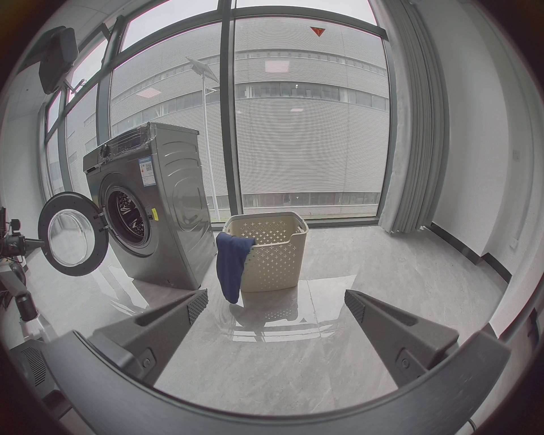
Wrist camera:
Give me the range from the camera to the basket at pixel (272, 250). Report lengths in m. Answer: 0.608 m
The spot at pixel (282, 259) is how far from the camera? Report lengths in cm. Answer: 64.2 cm
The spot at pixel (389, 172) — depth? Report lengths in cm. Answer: 115.6 cm
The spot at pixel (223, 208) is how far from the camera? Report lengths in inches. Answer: 51.1 in
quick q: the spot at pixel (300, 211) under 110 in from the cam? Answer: yes
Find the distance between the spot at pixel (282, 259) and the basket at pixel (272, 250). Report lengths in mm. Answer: 77 mm
